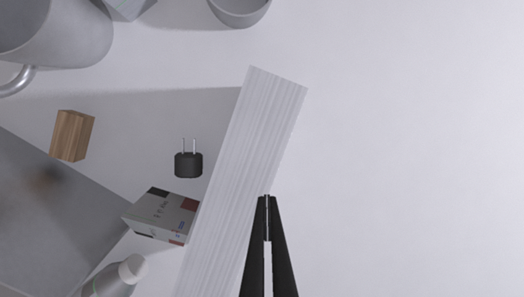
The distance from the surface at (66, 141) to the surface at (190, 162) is 128 millimeters.
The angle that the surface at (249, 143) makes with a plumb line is 90°.
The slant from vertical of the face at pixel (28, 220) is 0°.
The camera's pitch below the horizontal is 78°.
